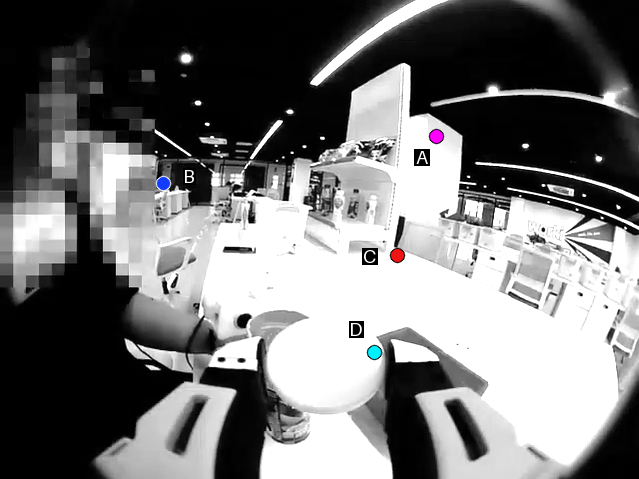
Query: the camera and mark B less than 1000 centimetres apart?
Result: yes
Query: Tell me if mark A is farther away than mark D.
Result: yes
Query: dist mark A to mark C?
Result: Estimated: 246.4 centimetres.
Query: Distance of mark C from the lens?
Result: The camera is 126.4 centimetres from mark C.
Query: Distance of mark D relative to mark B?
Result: Around 771.5 centimetres.
